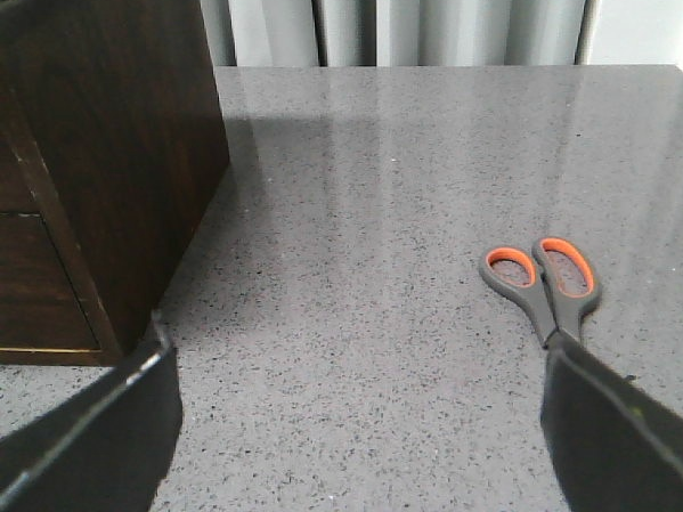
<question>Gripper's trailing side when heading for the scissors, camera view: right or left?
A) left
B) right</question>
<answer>A) left</answer>
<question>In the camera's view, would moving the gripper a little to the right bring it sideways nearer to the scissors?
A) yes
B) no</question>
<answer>A) yes</answer>
